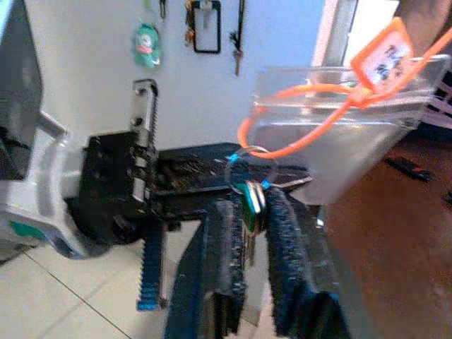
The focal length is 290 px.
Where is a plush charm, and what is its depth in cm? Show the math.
Position in the image: (146, 42)
Edge pixels: (146, 23), (146, 66)
Size in the image = 66 - 23 = 43 px
Actual size ≈ 10.2 cm
Depth = focal length * actual size / size in the image = 290 * 10.2 / 43 = 68.8 cm
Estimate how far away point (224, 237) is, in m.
0.08
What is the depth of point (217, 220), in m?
0.08
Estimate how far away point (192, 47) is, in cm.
66.2
